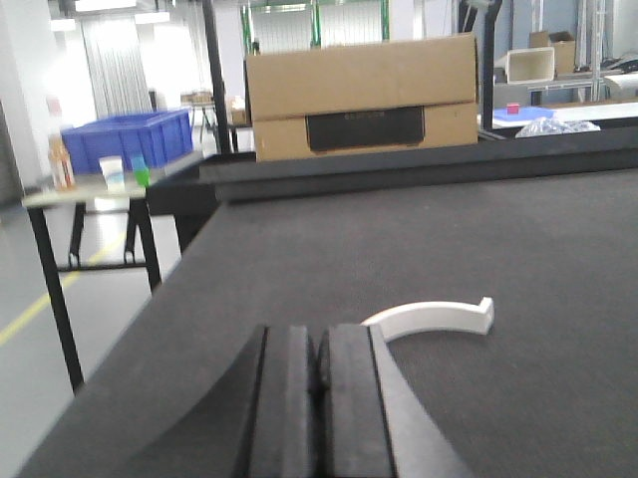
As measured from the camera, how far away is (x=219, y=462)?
0.068 metres

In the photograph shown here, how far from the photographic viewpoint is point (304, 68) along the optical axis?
3.358 ft

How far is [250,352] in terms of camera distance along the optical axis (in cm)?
9.9

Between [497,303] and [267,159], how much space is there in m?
0.672

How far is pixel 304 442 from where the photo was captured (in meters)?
0.076

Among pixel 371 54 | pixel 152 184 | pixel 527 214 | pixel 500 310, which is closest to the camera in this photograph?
pixel 500 310

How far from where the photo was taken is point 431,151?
3.353ft

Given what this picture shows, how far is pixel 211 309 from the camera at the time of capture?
0.565 meters

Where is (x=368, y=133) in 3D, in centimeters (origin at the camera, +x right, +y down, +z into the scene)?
(13.1, -17.6, 104.8)

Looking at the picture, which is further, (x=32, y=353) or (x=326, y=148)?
(x=32, y=353)

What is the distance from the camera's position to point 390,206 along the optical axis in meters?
0.891

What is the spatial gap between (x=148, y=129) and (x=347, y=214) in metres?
1.082

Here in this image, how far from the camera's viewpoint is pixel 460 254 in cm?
63.7

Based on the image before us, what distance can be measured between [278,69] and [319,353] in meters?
0.988

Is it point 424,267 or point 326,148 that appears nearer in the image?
point 424,267

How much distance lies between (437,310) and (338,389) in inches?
15.68

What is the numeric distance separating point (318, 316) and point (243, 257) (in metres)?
0.240

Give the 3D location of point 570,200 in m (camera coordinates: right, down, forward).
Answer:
(0.430, -0.025, 0.804)

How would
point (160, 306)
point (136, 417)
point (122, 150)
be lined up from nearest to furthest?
point (136, 417)
point (160, 306)
point (122, 150)

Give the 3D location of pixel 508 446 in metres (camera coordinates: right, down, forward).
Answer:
(0.129, 0.148, 0.315)

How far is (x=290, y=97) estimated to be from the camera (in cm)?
103.9

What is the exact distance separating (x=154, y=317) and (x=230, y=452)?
1.736 feet

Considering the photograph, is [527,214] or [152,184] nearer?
[527,214]
